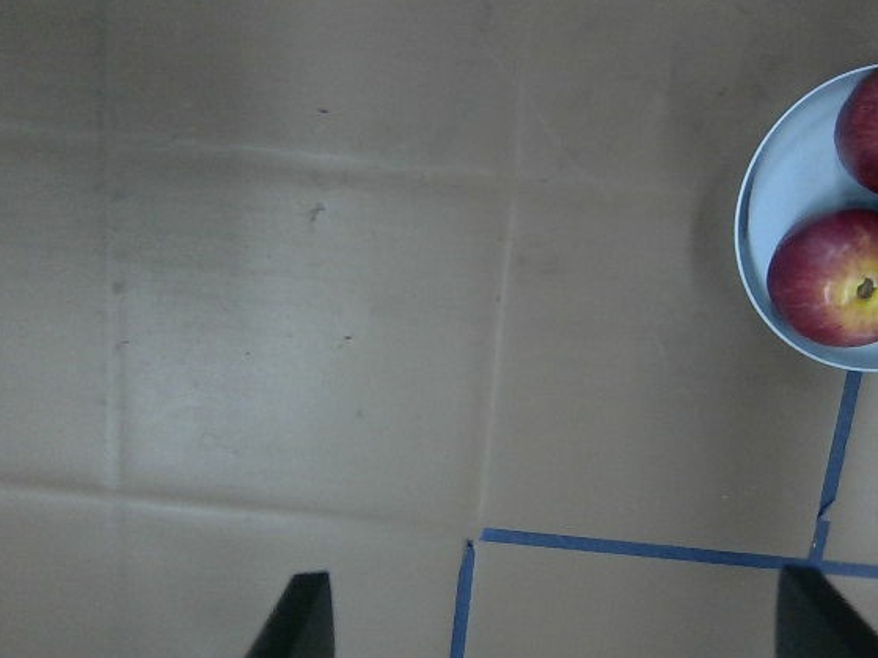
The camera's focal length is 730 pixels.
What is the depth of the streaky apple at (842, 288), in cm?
40.6
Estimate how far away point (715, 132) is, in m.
0.442
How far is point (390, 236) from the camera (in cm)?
45.6
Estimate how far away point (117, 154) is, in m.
0.445
